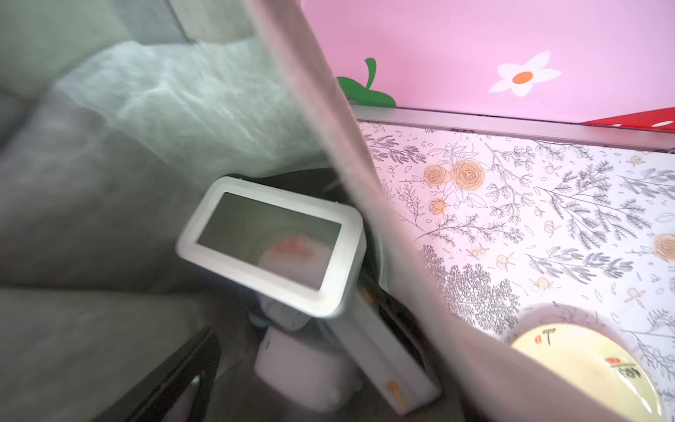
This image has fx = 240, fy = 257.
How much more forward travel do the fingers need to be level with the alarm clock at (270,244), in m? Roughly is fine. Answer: Approximately 0.07 meters
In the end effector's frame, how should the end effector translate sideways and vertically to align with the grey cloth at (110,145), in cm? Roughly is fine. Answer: Left by 12 centimeters / up by 6 centimeters
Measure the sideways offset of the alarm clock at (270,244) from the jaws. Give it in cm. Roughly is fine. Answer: Left by 4 centimeters
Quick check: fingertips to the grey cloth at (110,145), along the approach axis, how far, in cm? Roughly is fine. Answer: Approximately 7 centimeters
